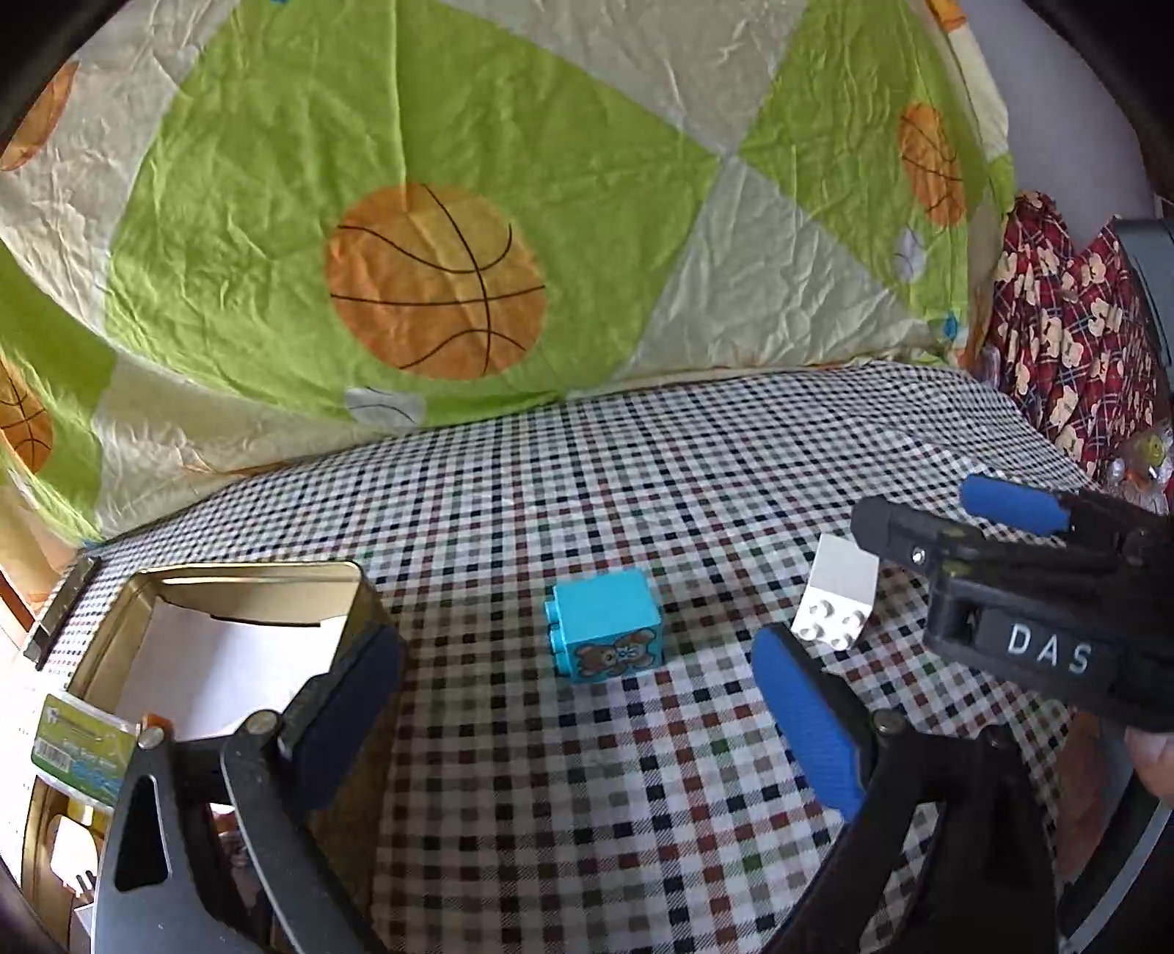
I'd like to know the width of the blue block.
Around 0.043 m, I'd say.
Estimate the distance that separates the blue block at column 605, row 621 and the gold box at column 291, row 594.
About 0.156 m, straight-line.
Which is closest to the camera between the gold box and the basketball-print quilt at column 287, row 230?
The gold box, it seems.
